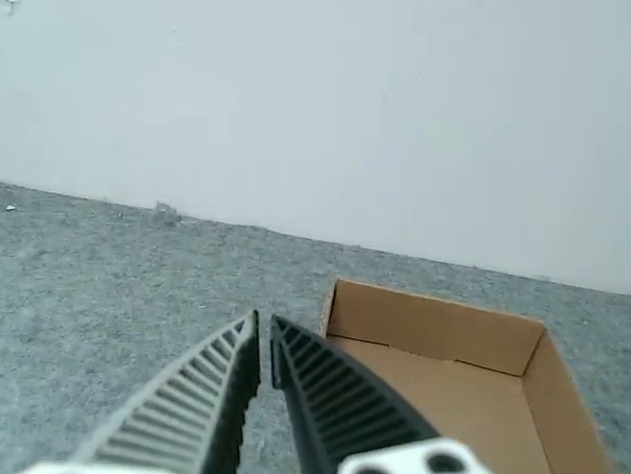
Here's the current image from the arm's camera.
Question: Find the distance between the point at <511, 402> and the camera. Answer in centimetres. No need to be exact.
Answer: Somewhere near 35 cm.

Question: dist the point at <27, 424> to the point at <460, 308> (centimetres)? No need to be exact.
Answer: I'd say 30 cm.

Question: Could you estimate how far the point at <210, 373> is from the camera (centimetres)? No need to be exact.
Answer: I'd estimate 10 cm.

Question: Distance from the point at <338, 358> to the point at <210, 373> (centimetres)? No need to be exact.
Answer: 3 cm

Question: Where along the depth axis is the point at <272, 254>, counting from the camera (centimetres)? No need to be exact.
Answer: That's 50 cm.

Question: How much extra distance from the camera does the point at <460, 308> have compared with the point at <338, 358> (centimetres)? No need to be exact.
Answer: 25 cm, approximately.

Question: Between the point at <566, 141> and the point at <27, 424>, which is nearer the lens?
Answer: The nearer one is the point at <27, 424>.

